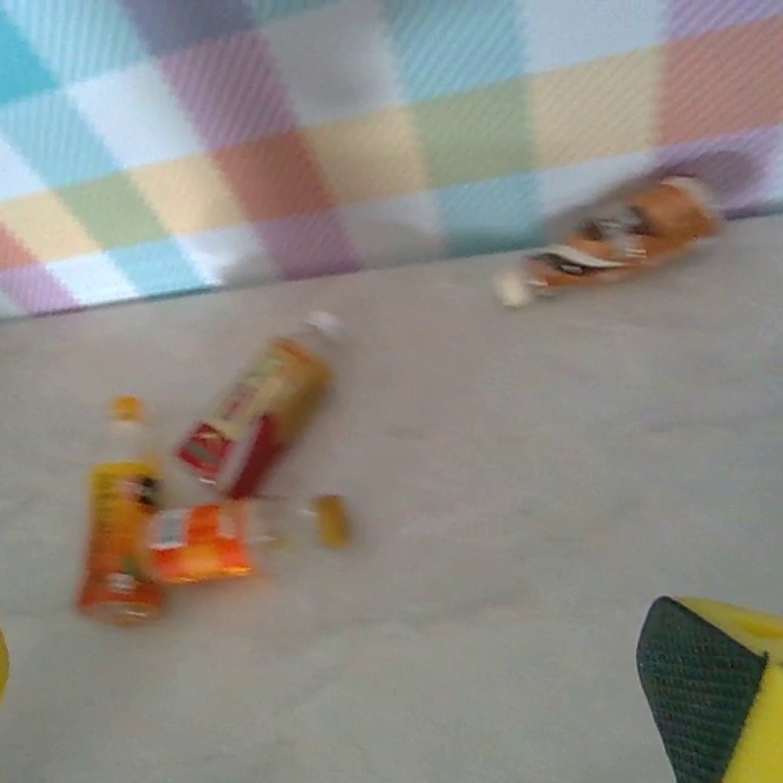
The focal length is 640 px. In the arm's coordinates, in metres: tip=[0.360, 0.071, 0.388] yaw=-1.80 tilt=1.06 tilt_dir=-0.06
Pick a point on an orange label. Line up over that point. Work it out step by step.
Orange label: at (198, 545)
Where the gripper would land: (499, 768)
Gap right in the image ≈ -0.196 m
Gap up in the image ≈ 0.147 m
Image right, in the arm's axes = (cos(yaw), sin(yaw)) = (cos(-1.80), sin(-1.80)) = (-0.227, -0.974)
Image up, in the arm's axes = (-sin(yaw), cos(yaw)) = (0.974, -0.227)
Move = gap right * image right + gap up * image up = -0.196 * (-0.227, -0.974) + 0.147 * (0.974, -0.227) = (0.188, 0.158) m
Target = tip + move = (0.360, 0.071) + (0.188, 0.158) = (0.548, 0.229) m
Length of the move = sqrt(0.188^2 + 0.158^2) = 0.246 m
Lined up to begin with (within 0.02 m)? 0.246 >= 0.02, so no
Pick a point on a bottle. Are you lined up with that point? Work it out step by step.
Bottle: at (118, 594)
Where the gripper would land: (499, 768)
Gap right in the image ≈ -0.261 m
Gap up in the image ≈ 0.117 m
Image right, in the arm's axes = (cos(yaw), sin(yaw)) = (cos(-1.80), sin(-1.80)) = (-0.227, -0.974)
Image up, in the arm's axes = (-sin(yaw), cos(yaw)) = (0.974, -0.227)
Move = gap right * image right + gap up * image up = -0.261 * (-0.227, -0.974) + 0.117 * (0.974, -0.227) = (0.173, 0.228) m
Target = tip + move = (0.360, 0.071) + (0.173, 0.228) = (0.533, 0.299) m
Length of the move = sqrt(0.173^2 + 0.228^2) = 0.286 m
Lined up (within 0.02 m)? 0.286 >= 0.02, so no
